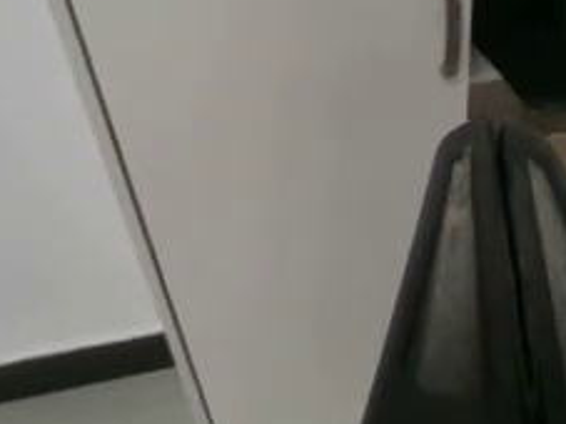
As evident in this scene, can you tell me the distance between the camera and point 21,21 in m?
0.768

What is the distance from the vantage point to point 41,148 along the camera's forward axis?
86.4cm

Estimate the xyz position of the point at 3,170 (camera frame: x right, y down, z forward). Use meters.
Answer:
(-0.273, -0.042, 0.878)

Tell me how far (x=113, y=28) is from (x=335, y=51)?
129mm

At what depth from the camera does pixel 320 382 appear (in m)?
0.748

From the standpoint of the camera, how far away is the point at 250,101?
520 millimetres

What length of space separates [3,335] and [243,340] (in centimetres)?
46.9

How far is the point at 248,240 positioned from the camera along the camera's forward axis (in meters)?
0.603

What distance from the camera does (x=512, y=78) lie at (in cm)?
60.0

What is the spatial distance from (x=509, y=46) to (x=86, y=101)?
321 mm

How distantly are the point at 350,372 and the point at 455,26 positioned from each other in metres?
0.360

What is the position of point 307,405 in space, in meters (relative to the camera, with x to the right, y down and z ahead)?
(0.025, 0.177, 0.769)

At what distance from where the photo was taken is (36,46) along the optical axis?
787mm

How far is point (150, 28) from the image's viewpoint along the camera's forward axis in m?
0.475

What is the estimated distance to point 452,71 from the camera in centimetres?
52.5

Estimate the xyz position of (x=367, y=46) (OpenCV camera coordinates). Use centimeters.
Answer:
(5.3, -10.3, 50.7)
